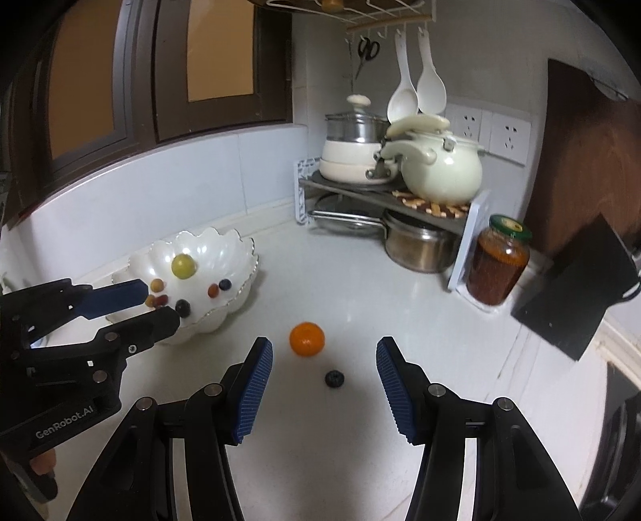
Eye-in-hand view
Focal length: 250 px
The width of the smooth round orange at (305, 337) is 0.043 m.
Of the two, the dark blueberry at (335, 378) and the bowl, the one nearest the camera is the dark blueberry.
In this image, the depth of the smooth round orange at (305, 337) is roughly 0.290 m.
